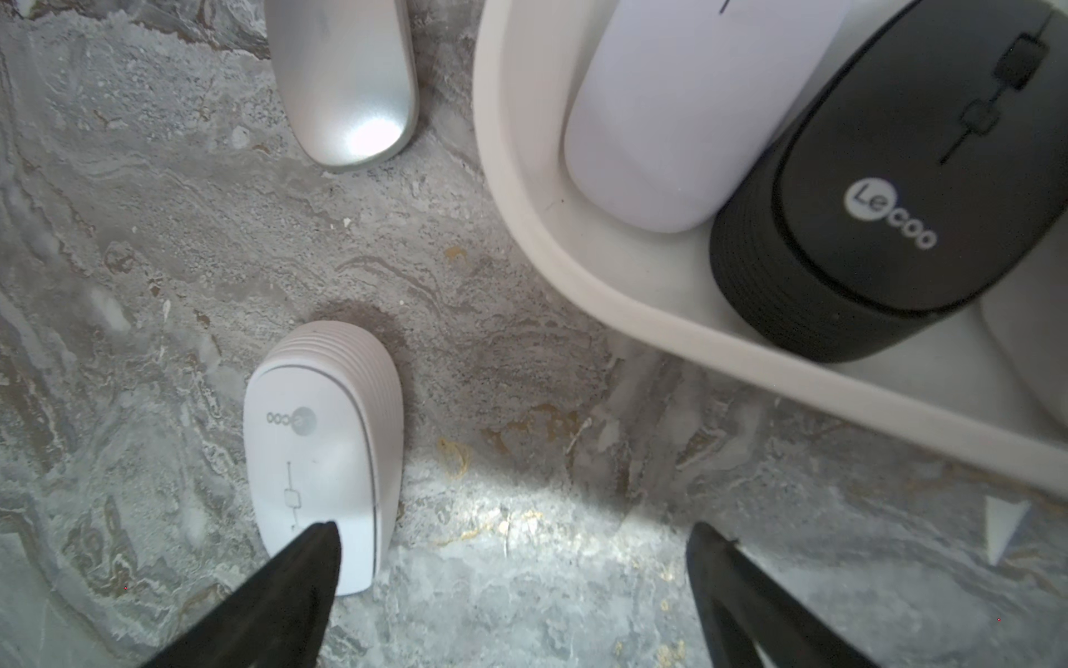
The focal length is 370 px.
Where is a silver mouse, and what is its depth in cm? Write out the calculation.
Pixel: (352, 87)
Edges: (277, 89), (415, 70)
Apparent span = sqrt((415 - 277)**2 + (89 - 70)**2) = 139 px
True span ~ 5.6 cm
Distance = focal length * true span / apparent span = 370 * 5.6 / 139 = 14.9 cm
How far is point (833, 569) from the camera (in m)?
0.118
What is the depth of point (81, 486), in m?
0.201
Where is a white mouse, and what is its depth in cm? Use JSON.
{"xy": [323, 451], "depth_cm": 13.2}
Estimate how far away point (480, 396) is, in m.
0.147
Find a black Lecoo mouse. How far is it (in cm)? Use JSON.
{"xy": [896, 202], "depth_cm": 8.7}
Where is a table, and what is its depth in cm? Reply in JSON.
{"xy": [173, 231], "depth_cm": 18.6}
